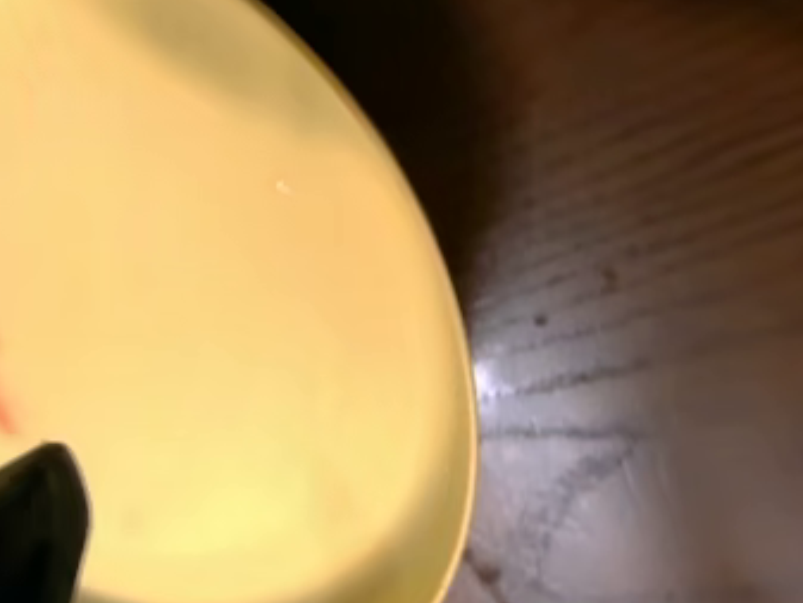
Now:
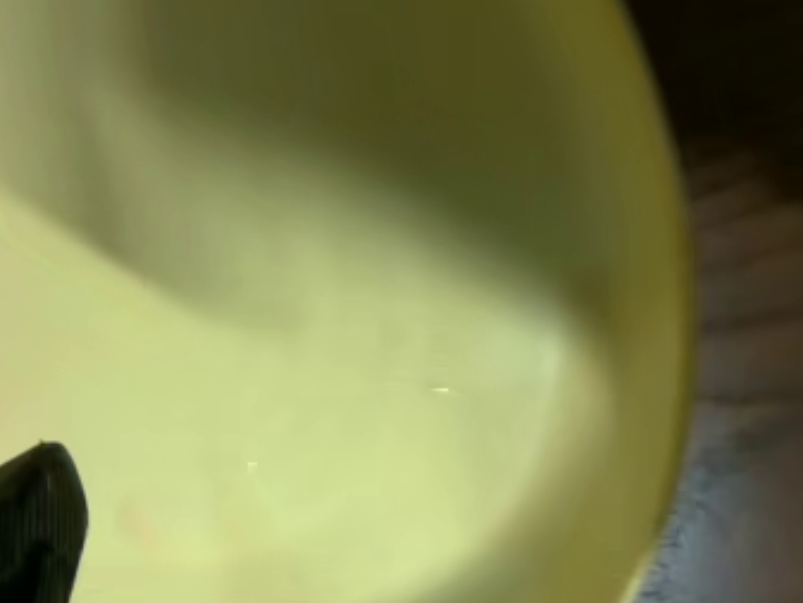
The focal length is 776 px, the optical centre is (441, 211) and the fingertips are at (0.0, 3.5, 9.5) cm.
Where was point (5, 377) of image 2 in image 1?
[47, 414]
